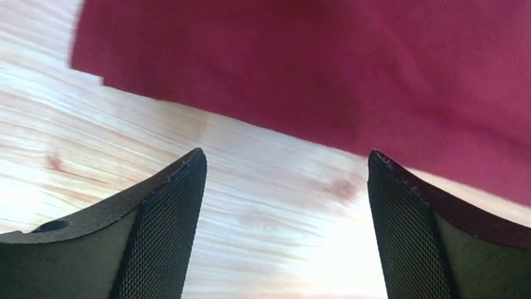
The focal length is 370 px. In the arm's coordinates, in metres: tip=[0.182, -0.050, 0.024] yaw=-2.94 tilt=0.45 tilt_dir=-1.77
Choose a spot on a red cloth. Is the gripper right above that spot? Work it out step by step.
Red cloth: pixel (401, 20)
Spot straight below the gripper: (278, 139)
Error right in the image ≈ 0.052 m
Error up in the image ≈ 0.053 m
Image right, in the arm's axes = (cos(yaw), sin(yaw)) = (cos(-2.94), sin(-2.94)) = (-0.980, -0.200)
Image up, in the arm's axes = (-sin(yaw), cos(yaw)) = (0.200, -0.980)
Move = error right × image right + error up × image up = 0.052 × (-0.980, -0.200) + 0.053 × (0.200, -0.980) = (-0.040, -0.062) m
Goal = tip + move = (0.182, -0.050) + (-0.040, -0.062) = (0.142, -0.112) m
Length of the move = √((-0.040)² + (-0.062)²) = 0.074 m
Lined up (within 0.02 m)? 0.074 ≥ 0.02, so no
